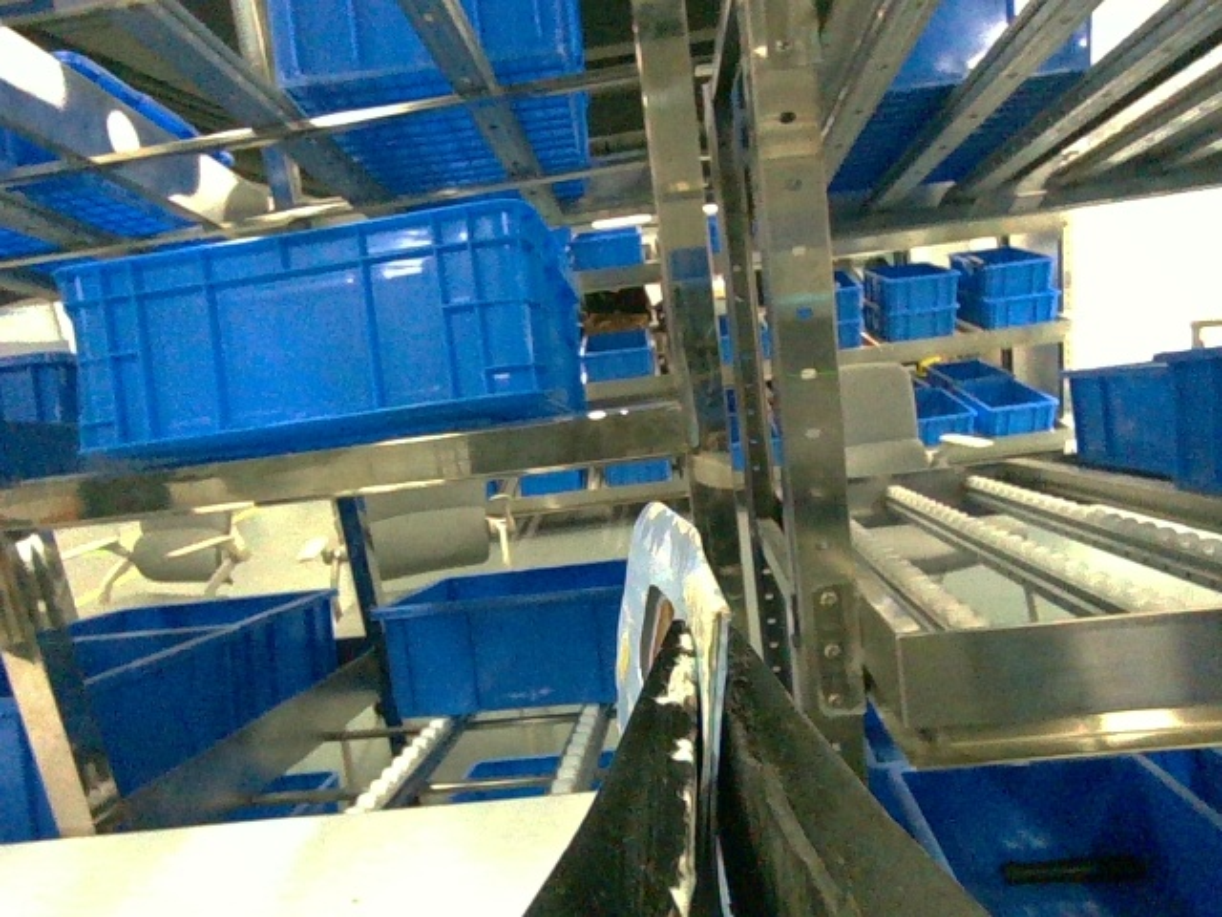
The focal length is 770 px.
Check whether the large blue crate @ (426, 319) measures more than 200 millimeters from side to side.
no

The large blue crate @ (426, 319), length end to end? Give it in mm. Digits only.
435

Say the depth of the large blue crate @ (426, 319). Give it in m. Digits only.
0.620

